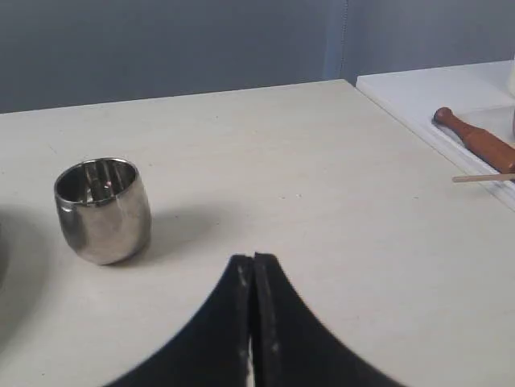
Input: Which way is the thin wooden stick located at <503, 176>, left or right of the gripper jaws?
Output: Right
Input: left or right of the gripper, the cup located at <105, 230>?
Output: Left
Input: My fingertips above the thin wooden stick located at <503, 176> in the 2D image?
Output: No
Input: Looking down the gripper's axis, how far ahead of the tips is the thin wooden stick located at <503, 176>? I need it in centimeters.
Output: About 30 cm
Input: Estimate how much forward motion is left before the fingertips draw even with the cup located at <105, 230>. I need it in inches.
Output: About 7 in
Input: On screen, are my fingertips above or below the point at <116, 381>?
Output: Above
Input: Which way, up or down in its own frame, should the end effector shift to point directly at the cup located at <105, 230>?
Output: Down
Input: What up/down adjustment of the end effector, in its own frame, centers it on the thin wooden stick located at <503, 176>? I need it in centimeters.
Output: 8 cm down
